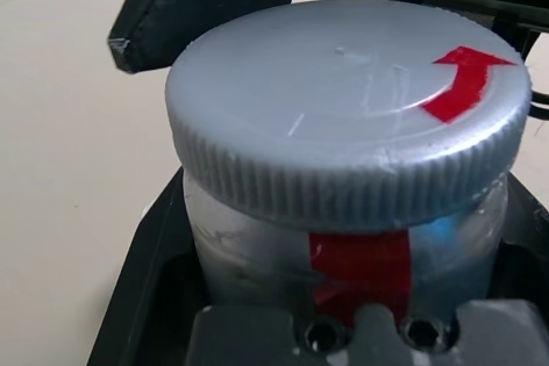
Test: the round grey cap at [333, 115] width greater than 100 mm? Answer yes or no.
No.
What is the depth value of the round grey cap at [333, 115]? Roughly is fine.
0.07 m.
